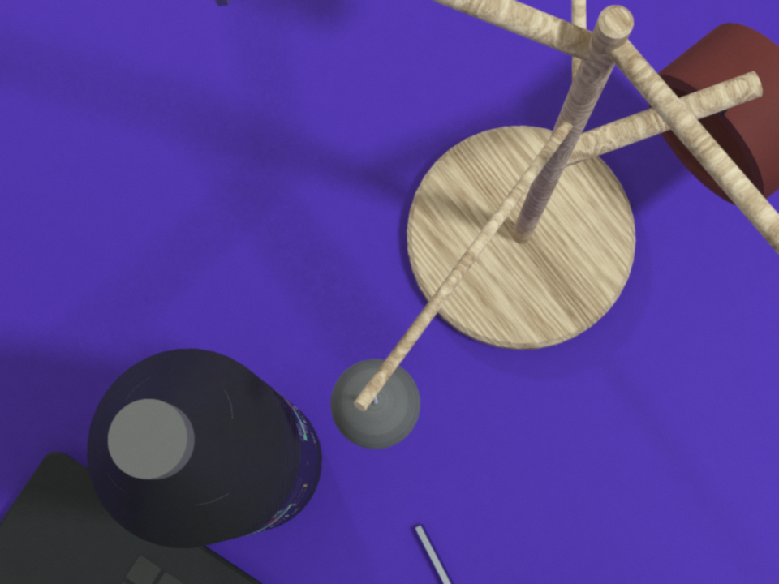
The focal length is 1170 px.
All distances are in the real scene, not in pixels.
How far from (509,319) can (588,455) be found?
100 mm

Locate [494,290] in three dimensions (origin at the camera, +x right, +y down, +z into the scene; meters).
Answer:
(0.067, -0.001, 0.751)

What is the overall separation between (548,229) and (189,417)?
0.358 meters

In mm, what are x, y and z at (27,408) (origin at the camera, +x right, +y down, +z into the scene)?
(-233, 75, 756)

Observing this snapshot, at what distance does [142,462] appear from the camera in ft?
1.445

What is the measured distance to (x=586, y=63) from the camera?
449 millimetres

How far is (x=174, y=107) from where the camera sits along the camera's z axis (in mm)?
789

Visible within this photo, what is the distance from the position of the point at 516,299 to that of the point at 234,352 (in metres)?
0.185

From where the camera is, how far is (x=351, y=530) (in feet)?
2.429

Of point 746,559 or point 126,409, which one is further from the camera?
point 746,559

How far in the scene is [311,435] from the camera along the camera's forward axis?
68.5cm

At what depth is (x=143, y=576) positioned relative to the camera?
725 millimetres

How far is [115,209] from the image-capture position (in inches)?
30.63

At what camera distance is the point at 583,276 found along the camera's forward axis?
752 millimetres

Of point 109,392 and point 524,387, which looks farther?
point 524,387

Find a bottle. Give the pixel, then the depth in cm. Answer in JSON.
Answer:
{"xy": [200, 451], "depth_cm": 46.7}

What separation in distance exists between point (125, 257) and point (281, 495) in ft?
0.910

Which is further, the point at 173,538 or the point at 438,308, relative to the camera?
the point at 173,538
